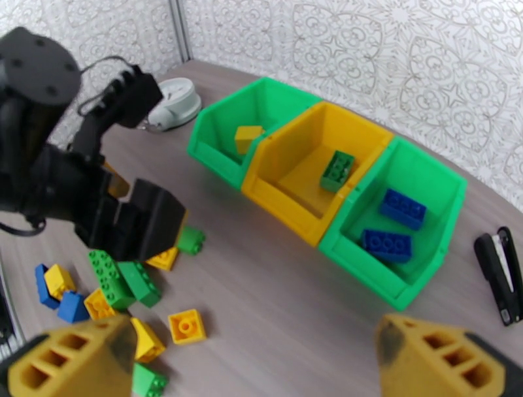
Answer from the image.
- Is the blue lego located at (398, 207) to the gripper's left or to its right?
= right
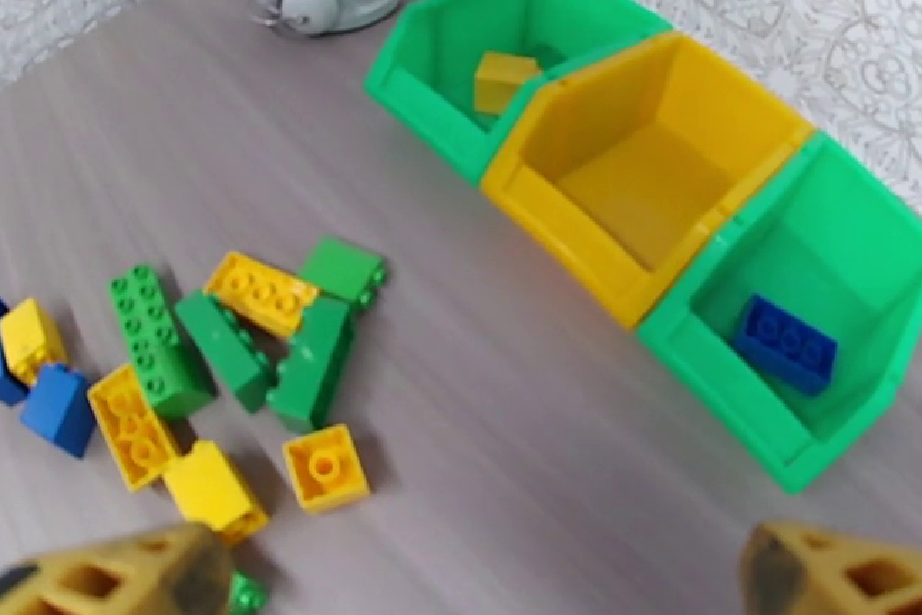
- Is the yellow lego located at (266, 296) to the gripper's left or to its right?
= left
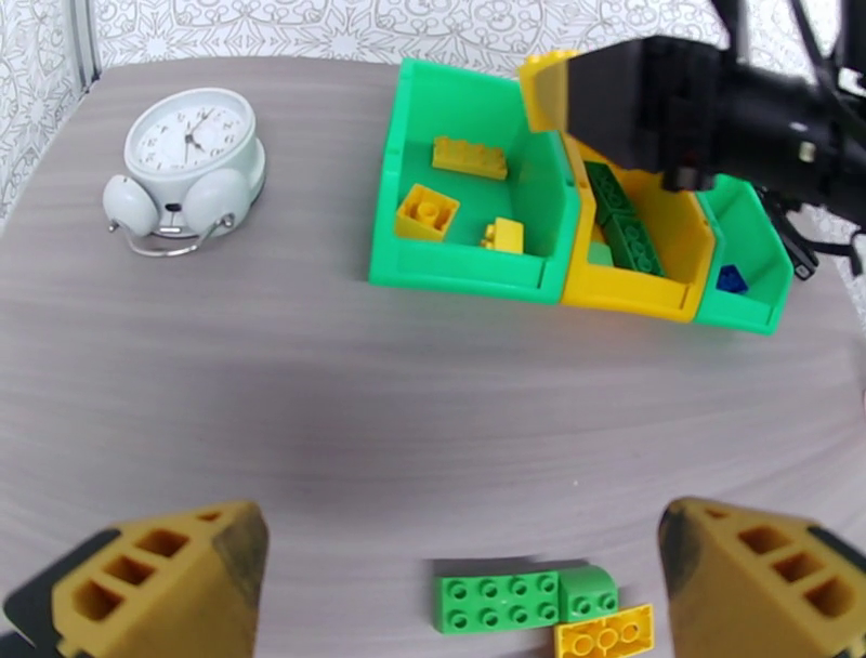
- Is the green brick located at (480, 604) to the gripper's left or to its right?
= right
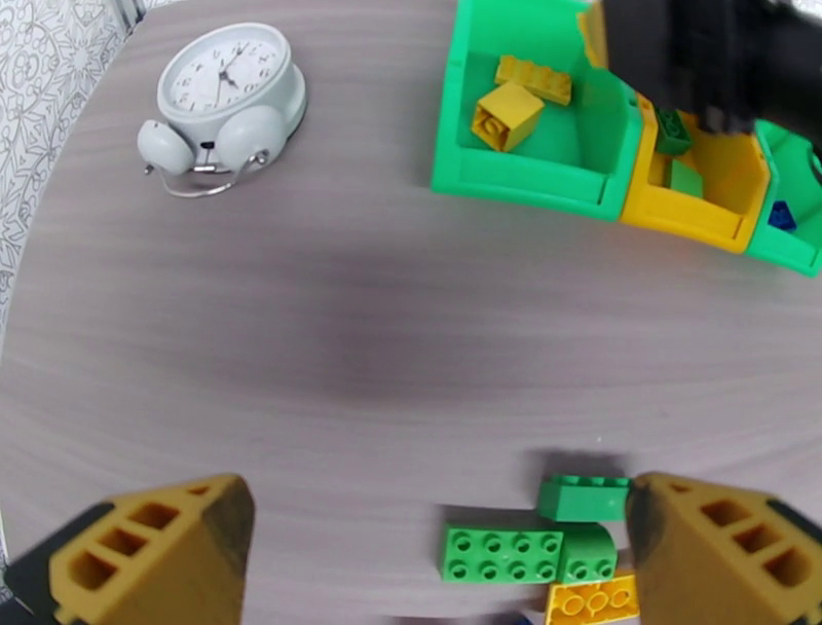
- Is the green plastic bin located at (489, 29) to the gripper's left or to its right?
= right
